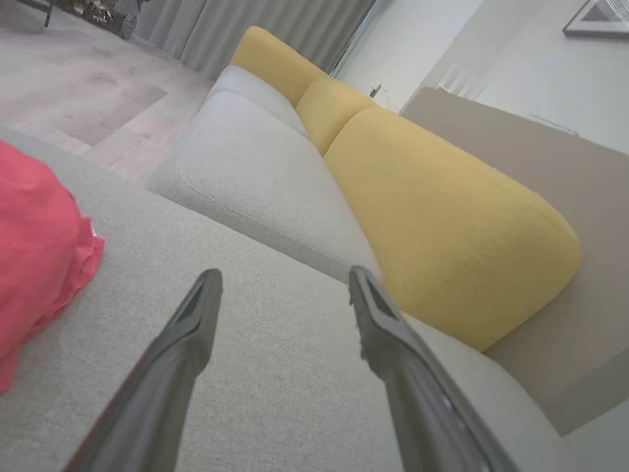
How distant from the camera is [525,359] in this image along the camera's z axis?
0.808 metres

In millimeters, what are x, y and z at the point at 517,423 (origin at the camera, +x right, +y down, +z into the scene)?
(316, 292, 503)

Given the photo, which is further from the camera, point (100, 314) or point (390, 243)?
point (390, 243)

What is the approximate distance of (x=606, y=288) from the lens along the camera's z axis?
0.746 metres

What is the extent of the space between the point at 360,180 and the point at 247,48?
6.465 ft

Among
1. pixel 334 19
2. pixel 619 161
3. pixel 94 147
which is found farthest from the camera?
pixel 334 19

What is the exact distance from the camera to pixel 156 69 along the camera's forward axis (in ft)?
7.824

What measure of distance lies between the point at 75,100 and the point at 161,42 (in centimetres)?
229.4

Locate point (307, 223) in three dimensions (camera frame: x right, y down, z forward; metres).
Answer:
(-0.016, -0.026, 0.700)

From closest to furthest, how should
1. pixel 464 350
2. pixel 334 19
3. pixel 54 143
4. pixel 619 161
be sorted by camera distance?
pixel 464 350
pixel 619 161
pixel 54 143
pixel 334 19

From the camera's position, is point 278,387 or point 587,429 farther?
point 587,429

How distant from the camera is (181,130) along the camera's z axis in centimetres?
170.5

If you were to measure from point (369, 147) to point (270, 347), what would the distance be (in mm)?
1112

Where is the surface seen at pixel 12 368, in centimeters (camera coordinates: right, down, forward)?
(-16.9, 7.4, 15.6)

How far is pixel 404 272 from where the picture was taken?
80.8cm

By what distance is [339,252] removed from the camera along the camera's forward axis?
0.714 metres

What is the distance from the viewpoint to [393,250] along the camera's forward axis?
2.869ft

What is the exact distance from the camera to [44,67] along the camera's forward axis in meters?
1.305

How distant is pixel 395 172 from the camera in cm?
105.5

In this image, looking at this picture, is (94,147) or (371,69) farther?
(371,69)

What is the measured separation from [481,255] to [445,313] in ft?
0.511

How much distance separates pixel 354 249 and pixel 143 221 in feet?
1.660

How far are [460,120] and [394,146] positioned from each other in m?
0.501
